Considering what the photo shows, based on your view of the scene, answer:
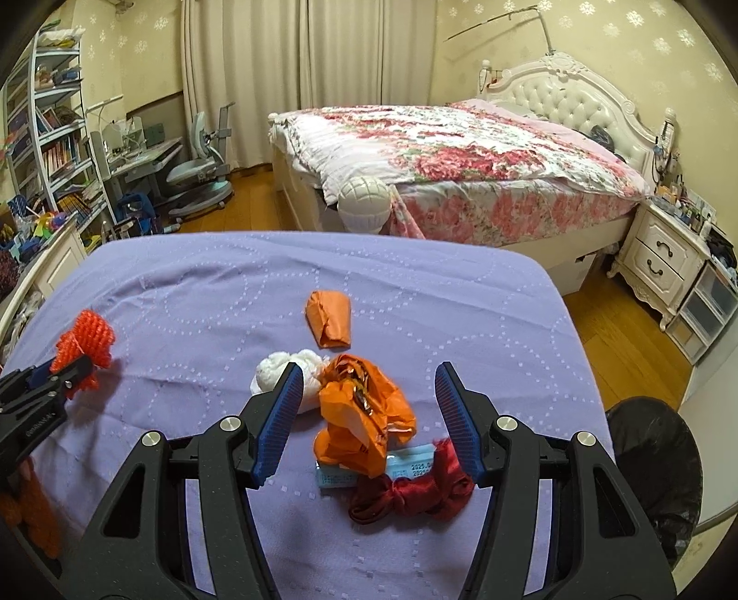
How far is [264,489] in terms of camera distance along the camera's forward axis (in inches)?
5.09

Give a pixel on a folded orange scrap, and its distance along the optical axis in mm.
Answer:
(329,319), 211 mm

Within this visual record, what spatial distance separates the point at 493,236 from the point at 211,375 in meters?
0.69

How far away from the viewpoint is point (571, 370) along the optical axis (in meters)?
0.18

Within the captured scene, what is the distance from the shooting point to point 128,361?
0.18 m

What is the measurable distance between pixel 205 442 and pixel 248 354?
0.15 m

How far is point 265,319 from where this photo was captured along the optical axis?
0.23 metres

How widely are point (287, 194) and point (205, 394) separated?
1.86 metres

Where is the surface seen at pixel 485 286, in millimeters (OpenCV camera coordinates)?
(112, -11, 259)

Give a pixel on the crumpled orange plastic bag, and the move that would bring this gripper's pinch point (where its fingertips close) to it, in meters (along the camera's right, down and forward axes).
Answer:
[365, 416], offset (-0.003, 0.016, -0.009)

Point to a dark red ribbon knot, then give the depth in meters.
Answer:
[411, 496], 0.112 meters

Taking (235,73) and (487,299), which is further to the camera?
(235,73)

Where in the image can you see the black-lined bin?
(655, 466)

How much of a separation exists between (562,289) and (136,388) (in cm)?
145.3

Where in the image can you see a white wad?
(277, 369)

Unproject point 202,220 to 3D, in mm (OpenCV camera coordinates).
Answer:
(-1231, -571, 1778)

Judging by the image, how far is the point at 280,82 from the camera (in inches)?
75.25

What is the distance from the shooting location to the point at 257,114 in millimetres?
2050

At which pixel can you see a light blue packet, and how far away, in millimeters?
[415,469], 138 millimeters

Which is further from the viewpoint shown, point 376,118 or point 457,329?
point 376,118

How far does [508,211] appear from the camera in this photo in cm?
63.8

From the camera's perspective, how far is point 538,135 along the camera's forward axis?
1243 mm
